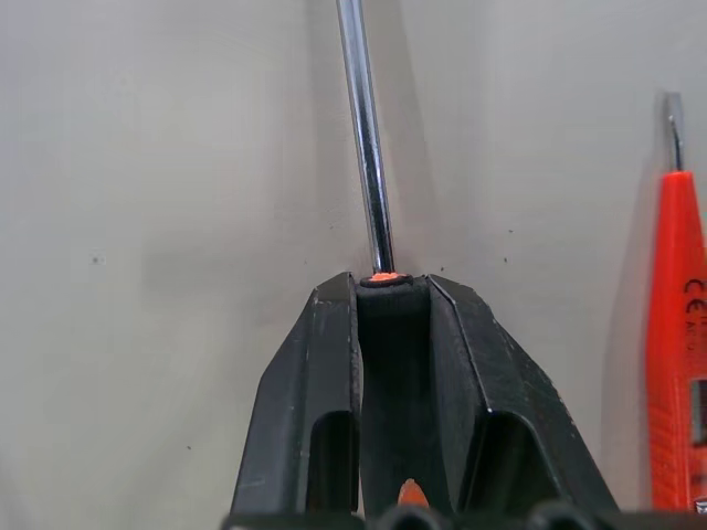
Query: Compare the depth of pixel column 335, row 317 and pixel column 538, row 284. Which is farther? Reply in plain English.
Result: I'd go with pixel column 538, row 284.
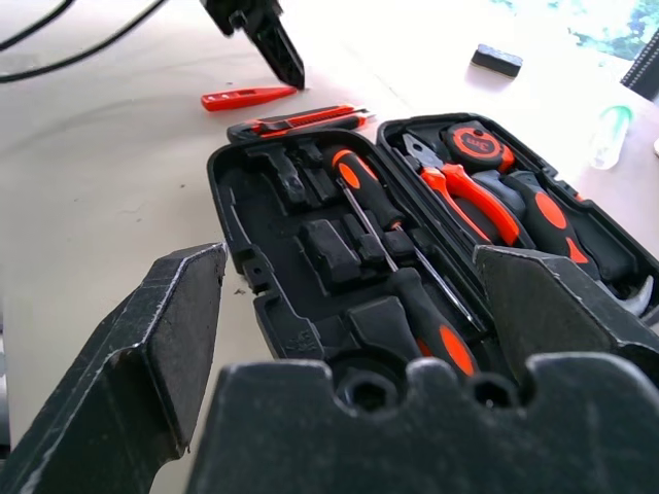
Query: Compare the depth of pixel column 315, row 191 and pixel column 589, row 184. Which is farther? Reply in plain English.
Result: I'd go with pixel column 589, row 184.
